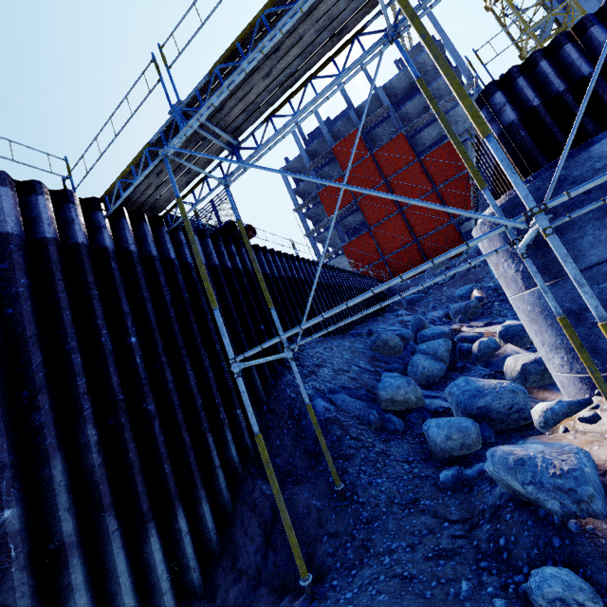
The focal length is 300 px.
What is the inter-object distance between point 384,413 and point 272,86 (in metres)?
7.20

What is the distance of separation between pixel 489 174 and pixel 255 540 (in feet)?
41.1

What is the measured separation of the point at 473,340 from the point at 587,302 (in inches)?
396

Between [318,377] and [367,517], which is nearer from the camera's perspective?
[367,517]

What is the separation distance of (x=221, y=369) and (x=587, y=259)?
23.0 ft

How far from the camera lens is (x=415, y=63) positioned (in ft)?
118

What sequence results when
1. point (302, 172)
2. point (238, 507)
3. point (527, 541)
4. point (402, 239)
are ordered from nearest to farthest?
point (527, 541)
point (238, 507)
point (402, 239)
point (302, 172)

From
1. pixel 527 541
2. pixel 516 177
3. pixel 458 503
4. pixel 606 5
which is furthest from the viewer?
pixel 606 5

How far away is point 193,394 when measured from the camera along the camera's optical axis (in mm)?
6309

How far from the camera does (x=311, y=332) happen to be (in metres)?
11.7

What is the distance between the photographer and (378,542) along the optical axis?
4242mm

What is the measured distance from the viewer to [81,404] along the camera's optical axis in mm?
4645

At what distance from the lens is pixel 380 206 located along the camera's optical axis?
35.2m

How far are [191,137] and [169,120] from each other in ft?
2.12

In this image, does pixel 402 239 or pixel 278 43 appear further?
pixel 402 239

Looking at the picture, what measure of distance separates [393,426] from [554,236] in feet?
17.5

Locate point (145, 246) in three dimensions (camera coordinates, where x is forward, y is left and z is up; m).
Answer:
(7.05, 3.67, 1.33)

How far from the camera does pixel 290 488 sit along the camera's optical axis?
6.05 metres

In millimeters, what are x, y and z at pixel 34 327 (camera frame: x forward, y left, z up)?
(4582, 4059, -365)

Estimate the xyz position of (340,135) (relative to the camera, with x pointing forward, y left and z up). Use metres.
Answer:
(42.41, -5.10, 23.52)

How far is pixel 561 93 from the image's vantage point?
7051 millimetres

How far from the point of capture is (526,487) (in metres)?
3.11

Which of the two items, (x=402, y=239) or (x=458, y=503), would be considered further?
(x=402, y=239)
